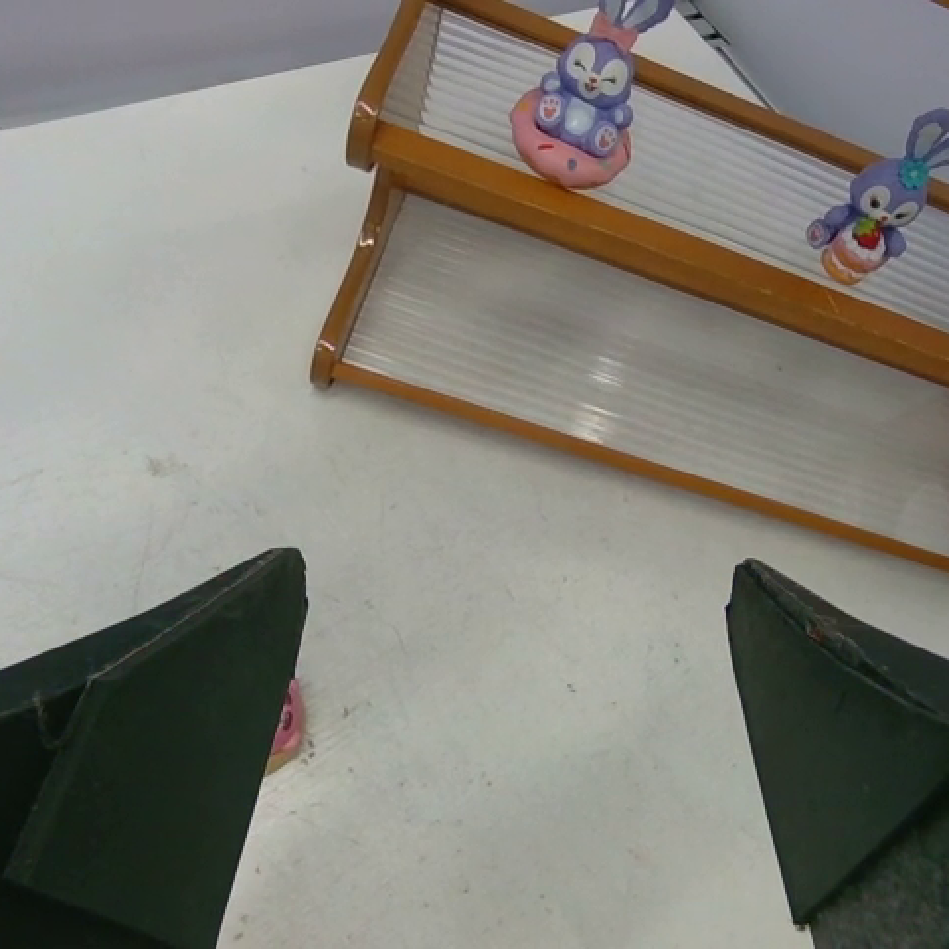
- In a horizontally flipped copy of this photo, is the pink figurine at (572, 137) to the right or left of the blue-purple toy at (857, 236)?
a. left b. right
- b.
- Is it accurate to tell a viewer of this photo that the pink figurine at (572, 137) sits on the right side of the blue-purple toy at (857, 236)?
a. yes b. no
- b.
